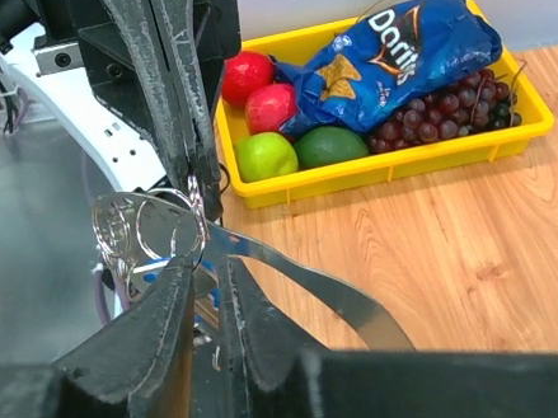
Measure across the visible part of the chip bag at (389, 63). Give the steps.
Real size ≈ 23.1 cm
Opposite edges: (297, 110), (482, 17)
Apparent size = √((482 − 297)² + (110 − 17)²) = 207 px
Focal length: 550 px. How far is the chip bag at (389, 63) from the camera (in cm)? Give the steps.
Depth = focal length × real size / apparent size = 550 × 23.1 / 207 = 61.4 cm
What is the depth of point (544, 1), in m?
0.750
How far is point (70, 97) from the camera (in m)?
0.516
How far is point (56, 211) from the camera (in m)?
0.715
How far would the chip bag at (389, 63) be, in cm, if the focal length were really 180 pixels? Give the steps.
Depth = focal length × real size / apparent size = 180 × 23.1 / 207 = 20.1 cm
